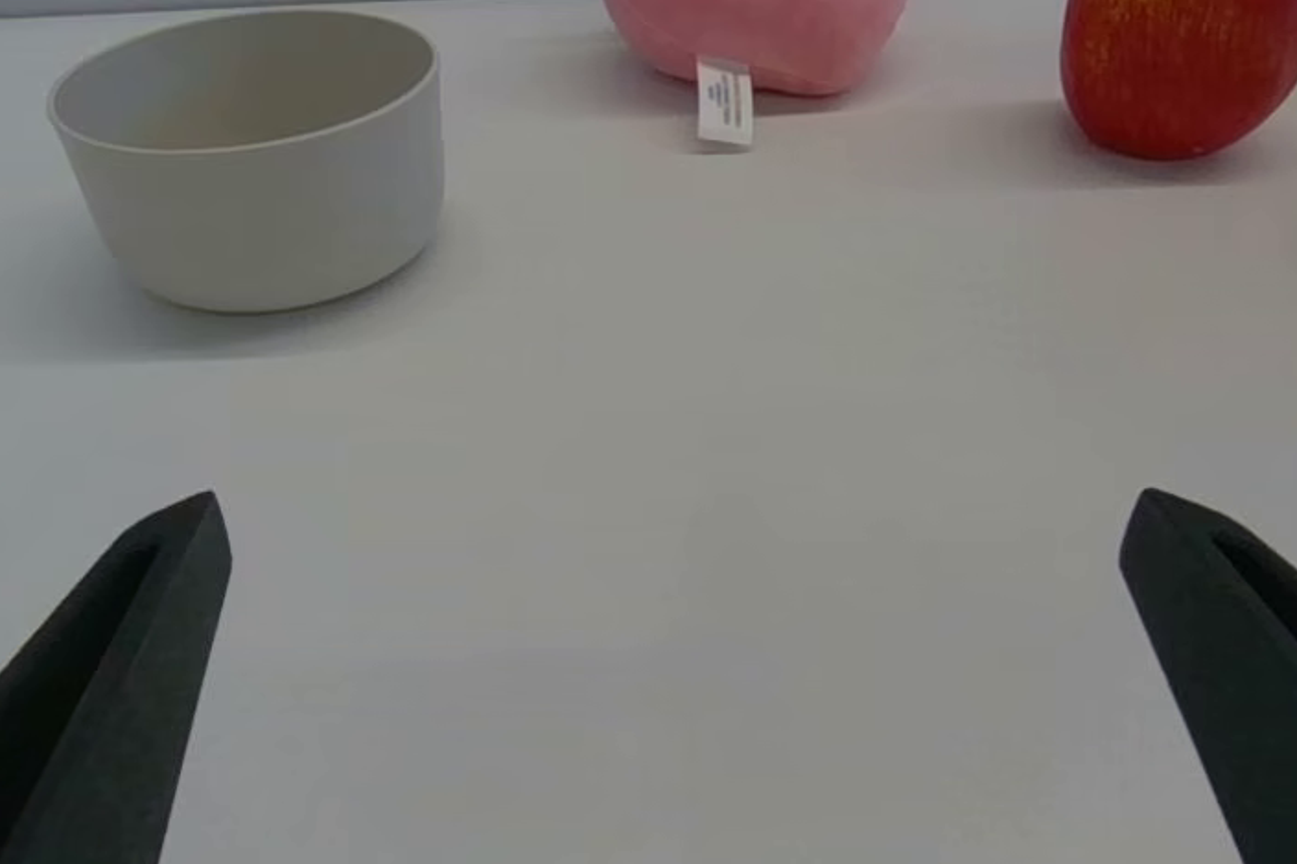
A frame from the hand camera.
**Splitting the image down the middle, would the right piece hold more or less of the off-white bowl at (x=236, y=205) than the left piece?**
less

**If the camera pans left, will the off-white bowl at (x=236, y=205) drift toward the middle of the frame?**
yes

